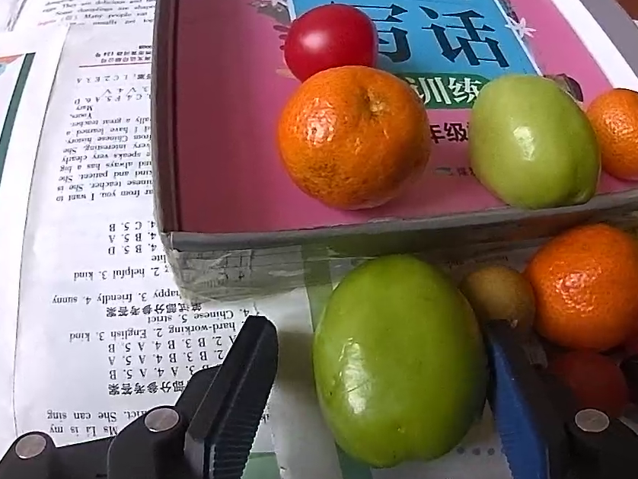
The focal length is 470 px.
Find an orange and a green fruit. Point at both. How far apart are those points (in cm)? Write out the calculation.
Orange: pixel (352, 128), depth ≈ 11.7 cm
Green fruit: pixel (398, 354), depth ≈ 9.8 cm
Difference across the image ≈ 5.3 cm
Depth difference = 11.7 − 9.8 = 1.9 cm
Straight-line distance = √(difference across the image² + depth difference²) = √(5.3² + 1.9²) = 5.6 cm
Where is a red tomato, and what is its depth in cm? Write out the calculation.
Pixel: (335, 35)
Opposite edges: (284, 49), (375, 29)
Apparent span = √((375 − 284)² + (49 − 29)²) = 93 px
Physical span ≈ 3.1 cm
Depth = focal length × physical span ÷ apparent span = 470 × 3.1 ÷ 93 = 15.7 cm
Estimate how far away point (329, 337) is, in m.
0.10
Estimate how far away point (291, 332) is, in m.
0.13
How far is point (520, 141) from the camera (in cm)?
13.7
